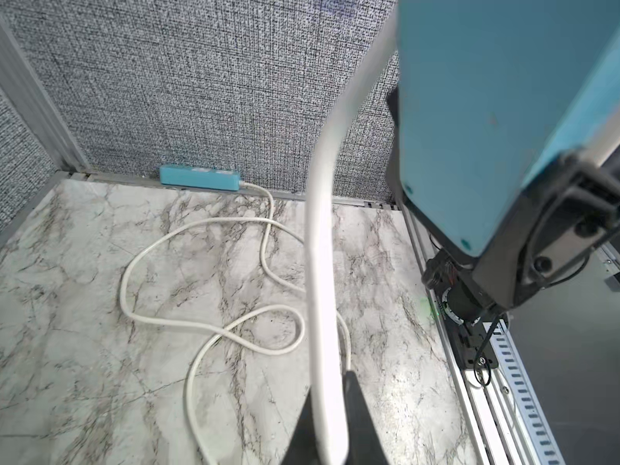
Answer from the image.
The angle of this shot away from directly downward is 40°.
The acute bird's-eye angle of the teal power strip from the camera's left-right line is 4°.
